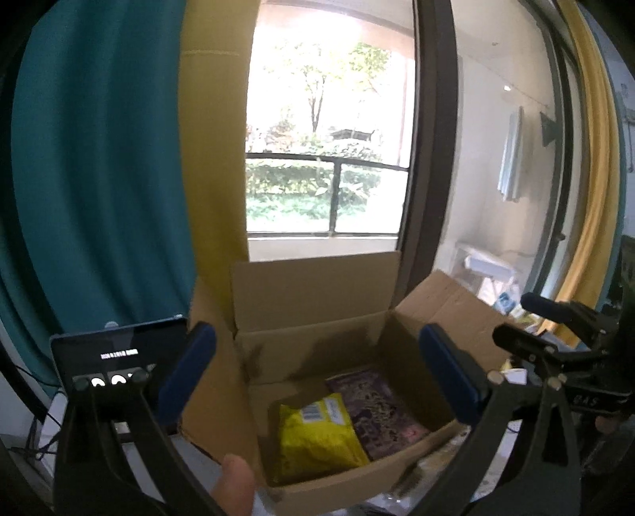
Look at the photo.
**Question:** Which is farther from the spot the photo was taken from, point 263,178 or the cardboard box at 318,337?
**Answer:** Point 263,178

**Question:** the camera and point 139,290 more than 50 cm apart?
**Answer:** No

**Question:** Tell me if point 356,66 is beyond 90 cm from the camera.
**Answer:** Yes

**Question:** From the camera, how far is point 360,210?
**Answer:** Approx. 208.2 cm

